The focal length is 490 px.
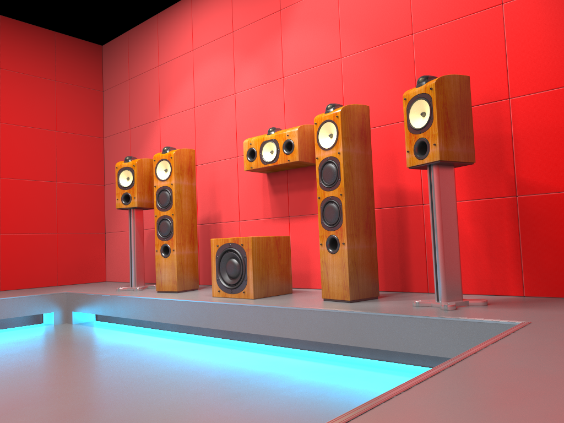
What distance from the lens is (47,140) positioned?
15.4ft

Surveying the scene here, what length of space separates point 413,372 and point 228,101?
102 inches

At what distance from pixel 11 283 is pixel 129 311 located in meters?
1.73

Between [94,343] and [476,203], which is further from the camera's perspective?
[94,343]

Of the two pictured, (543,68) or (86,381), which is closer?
(86,381)

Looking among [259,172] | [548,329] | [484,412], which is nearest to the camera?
[484,412]

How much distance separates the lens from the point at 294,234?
11.1 ft

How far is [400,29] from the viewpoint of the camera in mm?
2902

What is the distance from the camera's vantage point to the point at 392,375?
2.01 meters

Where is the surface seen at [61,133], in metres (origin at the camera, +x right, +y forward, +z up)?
(-2.16, 4.80, 0.77)

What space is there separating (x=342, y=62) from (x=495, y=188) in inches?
50.3

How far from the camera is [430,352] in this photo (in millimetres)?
1908

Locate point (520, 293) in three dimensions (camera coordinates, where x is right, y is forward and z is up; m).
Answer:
(1.19, 2.43, -0.41)

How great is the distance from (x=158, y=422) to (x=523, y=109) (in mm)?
2180

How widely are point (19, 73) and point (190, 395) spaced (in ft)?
12.9

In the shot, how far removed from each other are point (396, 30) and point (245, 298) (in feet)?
5.97

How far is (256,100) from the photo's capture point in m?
3.67

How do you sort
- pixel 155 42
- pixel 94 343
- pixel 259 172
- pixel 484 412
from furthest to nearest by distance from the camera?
1. pixel 155 42
2. pixel 259 172
3. pixel 94 343
4. pixel 484 412

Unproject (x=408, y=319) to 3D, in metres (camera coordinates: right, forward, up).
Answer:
(0.51, 1.97, -0.44)

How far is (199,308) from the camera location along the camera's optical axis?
2827 mm

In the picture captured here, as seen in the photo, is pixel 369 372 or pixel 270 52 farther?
pixel 270 52

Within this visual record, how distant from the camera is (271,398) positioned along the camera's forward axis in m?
1.77

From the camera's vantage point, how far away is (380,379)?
1.96 meters
